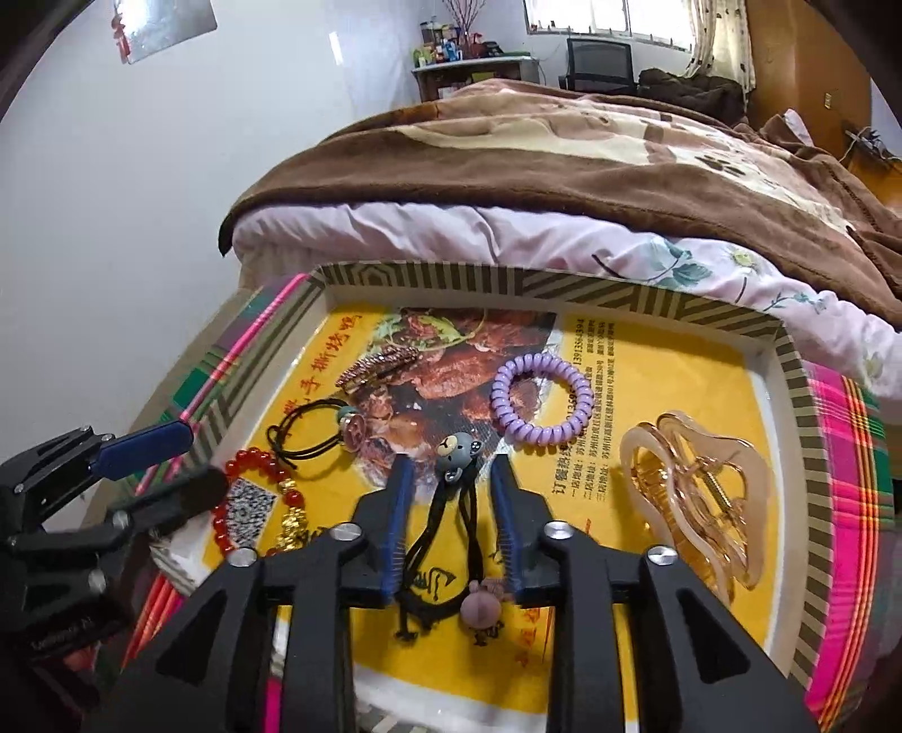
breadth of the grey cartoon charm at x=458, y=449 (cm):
2
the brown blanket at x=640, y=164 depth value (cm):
48
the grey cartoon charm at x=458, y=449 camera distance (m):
0.15
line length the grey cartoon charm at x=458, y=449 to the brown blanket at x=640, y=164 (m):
0.64
